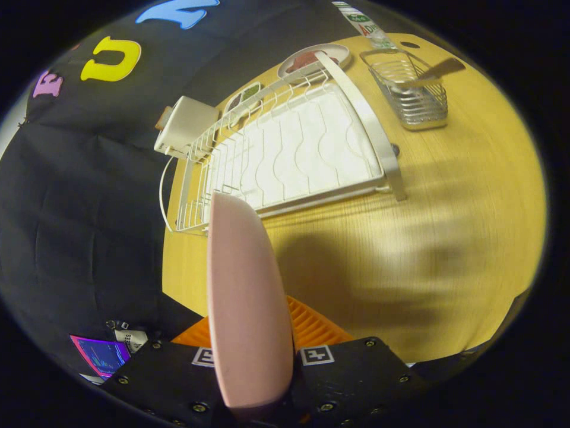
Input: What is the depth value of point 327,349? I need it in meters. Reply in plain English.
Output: Point 327,349 sits 0.065 m from the camera.
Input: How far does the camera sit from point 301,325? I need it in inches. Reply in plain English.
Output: The camera sees point 301,325 at a depth of 3.8 in.
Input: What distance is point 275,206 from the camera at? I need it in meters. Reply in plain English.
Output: The distance from the camera to point 275,206 is 0.201 m.
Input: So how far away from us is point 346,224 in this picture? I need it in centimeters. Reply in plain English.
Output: Point 346,224 has a depth from the camera of 22.9 cm.
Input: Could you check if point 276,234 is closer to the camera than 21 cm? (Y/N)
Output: N
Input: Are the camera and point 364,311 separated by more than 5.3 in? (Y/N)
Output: Y
